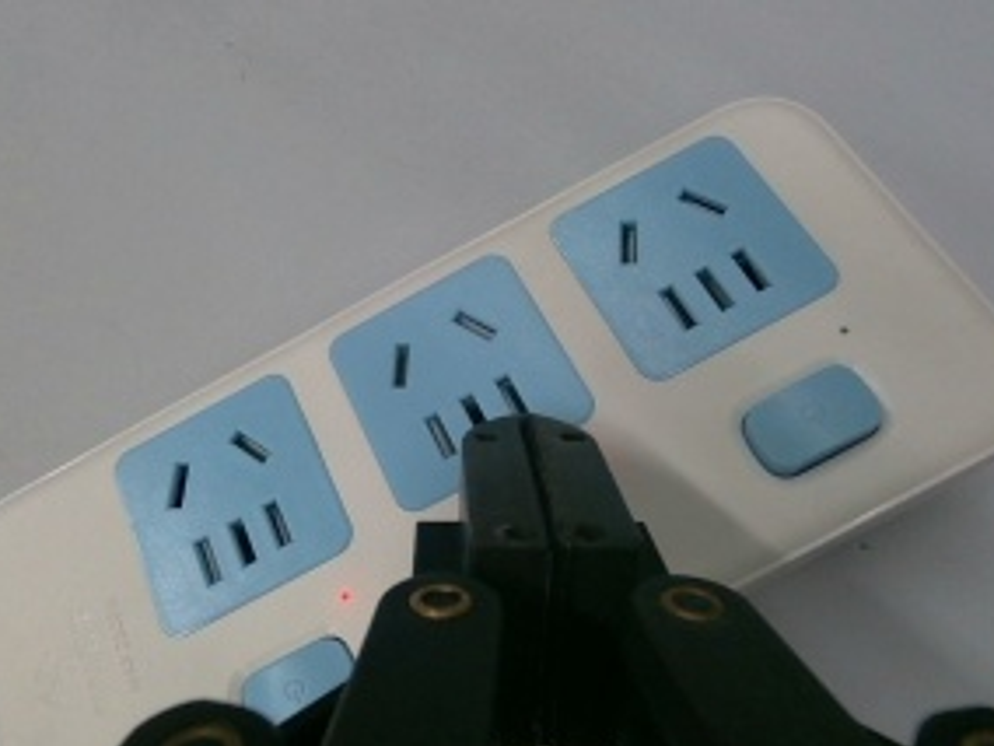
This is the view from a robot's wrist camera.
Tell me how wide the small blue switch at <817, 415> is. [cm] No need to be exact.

The small blue switch at <817, 415>: about 1 centimeter.

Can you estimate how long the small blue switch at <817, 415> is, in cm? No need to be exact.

It comes to about 2 centimeters.

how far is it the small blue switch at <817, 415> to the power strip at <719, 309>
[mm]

Roughly 21 millimeters.

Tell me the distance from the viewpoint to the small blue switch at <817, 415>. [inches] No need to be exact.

The depth is 4 inches.

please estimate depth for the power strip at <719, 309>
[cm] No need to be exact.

About 12 centimeters from the camera.

